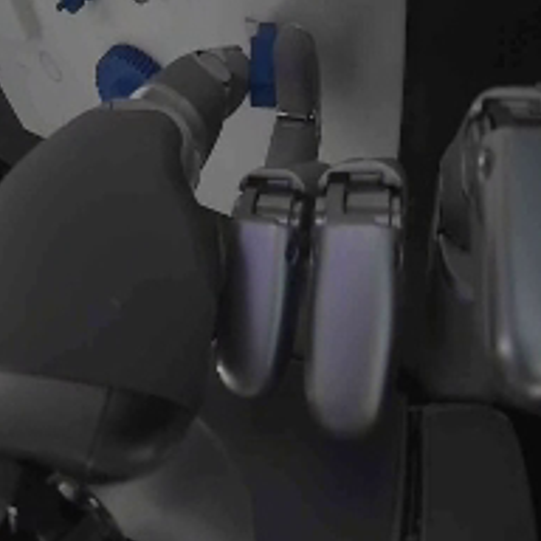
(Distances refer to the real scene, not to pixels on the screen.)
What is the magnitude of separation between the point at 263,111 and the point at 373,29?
0.196 ft

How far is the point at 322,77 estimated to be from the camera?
13.3cm

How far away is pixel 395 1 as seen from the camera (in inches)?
4.01

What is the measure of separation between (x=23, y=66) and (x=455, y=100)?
285mm

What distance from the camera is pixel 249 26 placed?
129 millimetres

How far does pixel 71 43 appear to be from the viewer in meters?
0.182

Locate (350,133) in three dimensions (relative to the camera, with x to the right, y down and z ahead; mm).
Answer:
(33, -43, 148)

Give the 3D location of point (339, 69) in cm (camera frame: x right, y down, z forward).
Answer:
(2.6, -5.7, 12.9)

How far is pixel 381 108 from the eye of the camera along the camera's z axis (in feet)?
0.439

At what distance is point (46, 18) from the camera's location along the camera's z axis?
0.177 m

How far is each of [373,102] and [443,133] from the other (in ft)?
0.103

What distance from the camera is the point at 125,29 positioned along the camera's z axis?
157mm

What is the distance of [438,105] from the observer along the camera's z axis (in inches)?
5.18

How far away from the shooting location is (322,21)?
0.117 meters

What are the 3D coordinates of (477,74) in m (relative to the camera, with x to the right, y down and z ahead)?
(0.074, -0.049, 0.116)

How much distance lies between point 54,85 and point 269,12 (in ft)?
0.608
